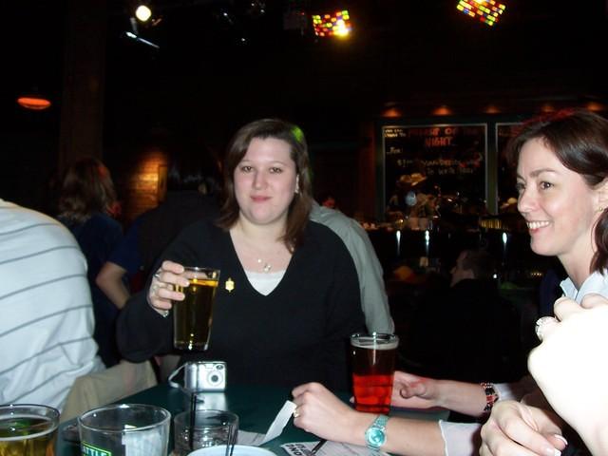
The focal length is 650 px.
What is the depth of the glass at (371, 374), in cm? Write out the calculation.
Endpoints: (375, 333), (365, 412)
Real size: about 14.4 cm
Apparent size = sqrt((375 - 365)^2 + (412 - 333)^2) = 80 px
Depth = focal length * real size / apparent size = 650 * 14.4 / 80 = 117.0 cm
